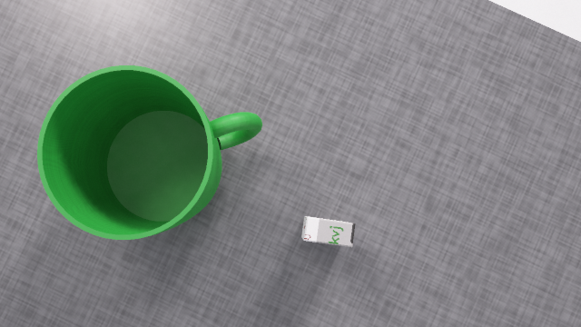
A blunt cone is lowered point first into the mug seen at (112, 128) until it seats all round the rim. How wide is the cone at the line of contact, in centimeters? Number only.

8.7

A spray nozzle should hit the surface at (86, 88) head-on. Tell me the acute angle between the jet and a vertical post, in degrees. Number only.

89

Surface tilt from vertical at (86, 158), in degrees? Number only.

4

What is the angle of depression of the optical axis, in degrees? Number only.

86

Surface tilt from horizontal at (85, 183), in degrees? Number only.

86

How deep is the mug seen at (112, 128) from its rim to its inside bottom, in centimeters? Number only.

10.1

